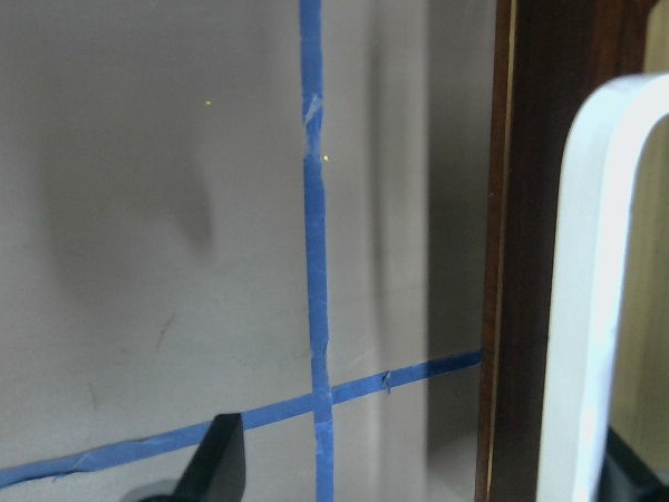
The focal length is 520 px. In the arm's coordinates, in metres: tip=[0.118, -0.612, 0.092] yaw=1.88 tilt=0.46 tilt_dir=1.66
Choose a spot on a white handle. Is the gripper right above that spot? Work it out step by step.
White handle: pixel (589, 301)
Where the gripper would land: (293, 319)
Offset right in the picture ≈ 0.036 m
Offset up in the picture ≈ 0.044 m
Picture right, in the arm's axes = (cos(yaw), sin(yaw)) = (cos(1.88), sin(1.88)) = (-0.304, 0.953)
Picture up, in the arm's axes = (-sin(yaw), cos(yaw)) = (-0.953, -0.304)
Move = offset right × picture right + offset up × picture up = 0.036 × (-0.304, 0.953) + 0.044 × (-0.953, -0.304) = (-0.053, 0.021) m
New position = tip + move = (0.118, -0.612) + (-0.053, 0.021) = (0.065, -0.591) m
Distance to move = √((-0.053)² + 0.021²) = 0.057 m
Lined up (within 0.02 m)? 0.057 ≥ 0.02, so no
